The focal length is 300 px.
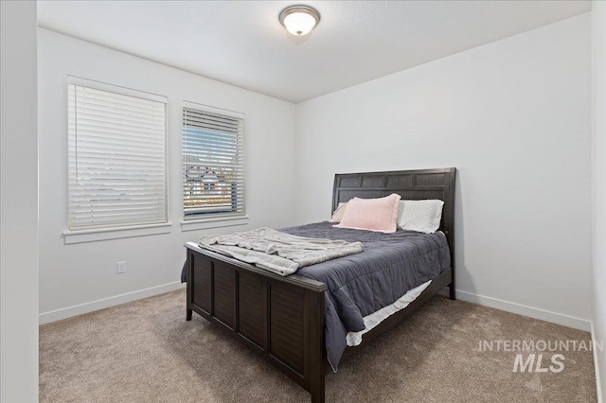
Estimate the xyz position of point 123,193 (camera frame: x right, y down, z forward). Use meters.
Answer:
(-1.85, -0.08, 3.04)

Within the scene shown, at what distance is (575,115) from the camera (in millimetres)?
2441

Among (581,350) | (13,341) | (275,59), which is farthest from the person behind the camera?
(275,59)

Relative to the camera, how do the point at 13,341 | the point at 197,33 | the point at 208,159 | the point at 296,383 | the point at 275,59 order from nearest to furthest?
the point at 13,341 → the point at 296,383 → the point at 197,33 → the point at 275,59 → the point at 208,159

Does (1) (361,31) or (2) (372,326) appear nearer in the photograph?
(2) (372,326)

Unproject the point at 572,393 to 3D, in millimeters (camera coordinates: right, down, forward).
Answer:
(1536, 1093, 1684)

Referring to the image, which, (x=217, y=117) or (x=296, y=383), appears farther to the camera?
(x=217, y=117)

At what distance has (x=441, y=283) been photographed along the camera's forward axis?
9.27ft

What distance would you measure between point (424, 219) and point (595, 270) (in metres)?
1.29

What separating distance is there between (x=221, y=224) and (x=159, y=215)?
2.57ft

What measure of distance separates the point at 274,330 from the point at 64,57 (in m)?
3.01

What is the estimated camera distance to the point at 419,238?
8.71 feet

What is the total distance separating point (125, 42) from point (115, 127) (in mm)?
813

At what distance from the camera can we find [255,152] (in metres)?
4.29

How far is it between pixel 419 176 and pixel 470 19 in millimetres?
1513

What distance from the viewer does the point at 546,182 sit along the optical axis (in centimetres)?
257

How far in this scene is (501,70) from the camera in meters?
2.80

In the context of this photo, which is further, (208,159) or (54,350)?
(208,159)

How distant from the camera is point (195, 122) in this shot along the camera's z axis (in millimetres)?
3623

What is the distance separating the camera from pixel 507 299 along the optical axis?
2812 mm

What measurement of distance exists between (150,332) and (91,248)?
110 cm

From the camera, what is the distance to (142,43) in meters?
2.84

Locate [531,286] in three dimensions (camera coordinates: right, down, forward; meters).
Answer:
(2.07, 0.77, 2.67)
